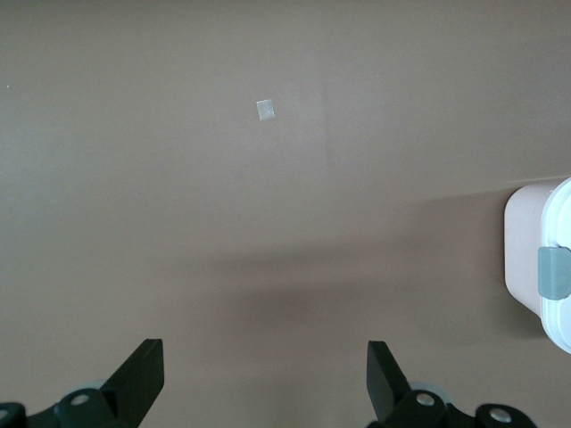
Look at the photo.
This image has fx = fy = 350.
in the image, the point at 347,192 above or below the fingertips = above
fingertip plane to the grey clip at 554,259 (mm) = 255
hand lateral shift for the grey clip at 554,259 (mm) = right: 335
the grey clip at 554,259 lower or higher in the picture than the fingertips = higher
